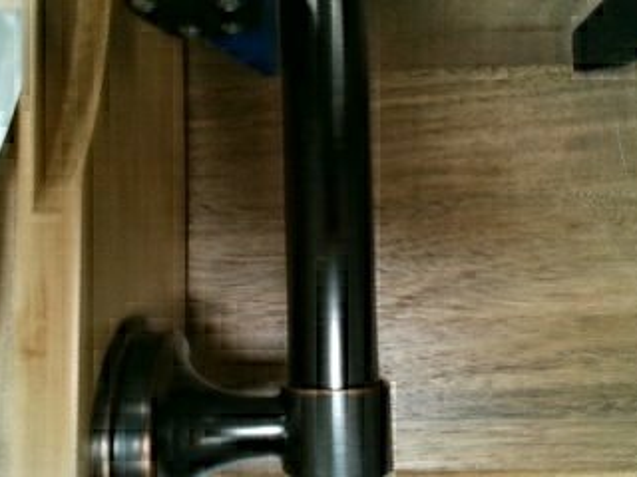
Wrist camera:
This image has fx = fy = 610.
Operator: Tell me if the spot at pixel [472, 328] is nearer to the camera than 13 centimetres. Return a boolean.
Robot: False
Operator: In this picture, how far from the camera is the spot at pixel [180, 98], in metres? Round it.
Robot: That's 0.21 metres.
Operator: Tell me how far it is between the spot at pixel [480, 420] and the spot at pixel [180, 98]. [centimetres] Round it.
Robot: Around 15 centimetres.
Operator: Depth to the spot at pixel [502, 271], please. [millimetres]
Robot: Estimated at 212 millimetres.
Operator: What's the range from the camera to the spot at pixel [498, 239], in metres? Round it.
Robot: It's about 0.21 metres away.
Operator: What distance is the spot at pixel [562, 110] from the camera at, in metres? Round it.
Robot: The depth is 0.22 metres.
